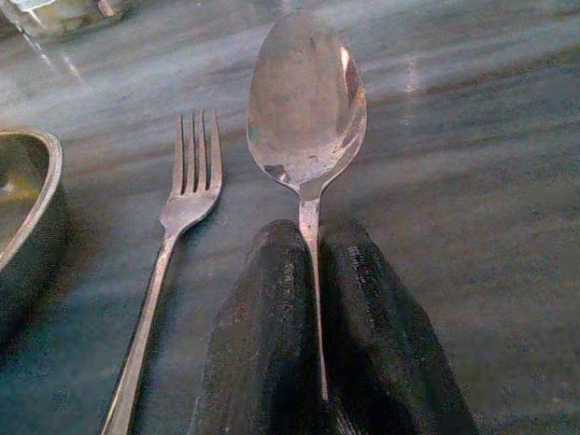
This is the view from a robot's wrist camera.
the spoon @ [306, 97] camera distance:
12.3 cm
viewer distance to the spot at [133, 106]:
21.5 cm
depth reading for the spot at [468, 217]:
10.2 cm
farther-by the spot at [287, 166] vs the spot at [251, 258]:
4.4 cm
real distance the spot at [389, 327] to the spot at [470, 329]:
3.0 cm
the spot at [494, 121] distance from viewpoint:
12.3 cm
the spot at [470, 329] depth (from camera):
8.1 cm
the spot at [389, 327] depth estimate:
6.2 cm
